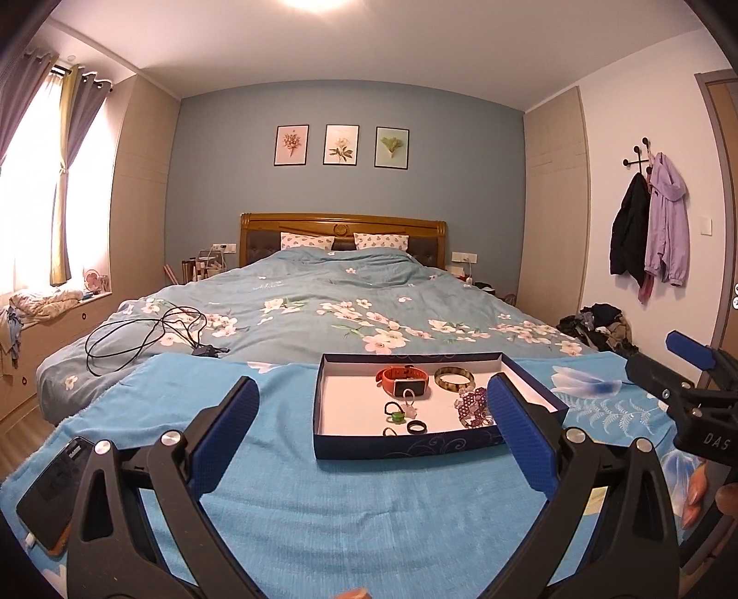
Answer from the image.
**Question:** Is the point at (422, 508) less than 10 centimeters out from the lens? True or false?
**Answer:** false

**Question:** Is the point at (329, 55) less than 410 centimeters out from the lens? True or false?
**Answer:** true

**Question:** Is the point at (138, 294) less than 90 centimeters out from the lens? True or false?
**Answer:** false

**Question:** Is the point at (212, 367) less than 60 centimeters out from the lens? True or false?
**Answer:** true

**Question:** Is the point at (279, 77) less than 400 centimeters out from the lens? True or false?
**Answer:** true

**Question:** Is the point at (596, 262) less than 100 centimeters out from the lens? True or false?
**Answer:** false

